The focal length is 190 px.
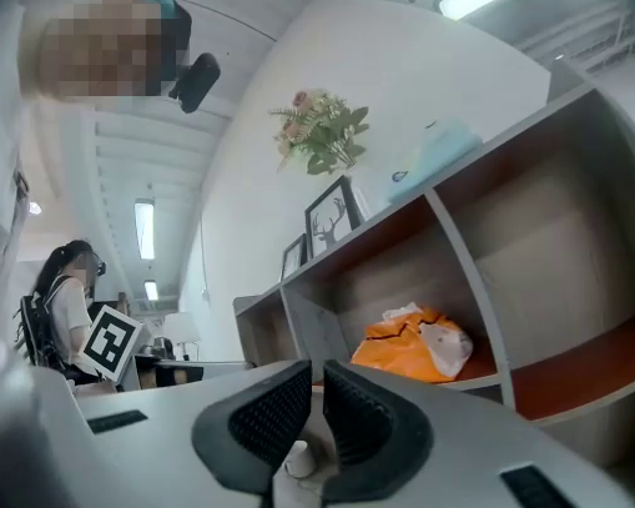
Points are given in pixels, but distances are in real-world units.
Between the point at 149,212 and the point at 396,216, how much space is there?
234.7 centimetres

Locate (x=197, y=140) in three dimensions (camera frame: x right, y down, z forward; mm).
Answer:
(-1120, -1085, 1479)

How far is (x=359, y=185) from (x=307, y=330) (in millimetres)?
298

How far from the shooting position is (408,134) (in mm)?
332

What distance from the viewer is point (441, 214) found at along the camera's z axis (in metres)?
0.180

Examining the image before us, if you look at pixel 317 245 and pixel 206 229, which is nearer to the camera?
pixel 317 245

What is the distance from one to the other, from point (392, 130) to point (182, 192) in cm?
234.3

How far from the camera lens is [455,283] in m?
0.265

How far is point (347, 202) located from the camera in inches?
15.99

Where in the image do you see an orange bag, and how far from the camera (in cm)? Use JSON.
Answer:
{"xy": [413, 337], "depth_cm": 20.7}

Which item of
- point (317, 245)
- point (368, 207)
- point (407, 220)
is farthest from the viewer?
point (317, 245)

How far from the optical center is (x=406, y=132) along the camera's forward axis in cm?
33.6

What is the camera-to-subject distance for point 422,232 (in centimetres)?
31.1

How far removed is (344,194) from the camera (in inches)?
16.66

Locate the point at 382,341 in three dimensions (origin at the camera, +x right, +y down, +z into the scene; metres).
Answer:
(0.093, 0.124, 0.243)

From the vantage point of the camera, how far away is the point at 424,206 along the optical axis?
22.3 cm

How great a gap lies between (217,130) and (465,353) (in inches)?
83.24

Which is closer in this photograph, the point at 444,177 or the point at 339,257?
the point at 444,177
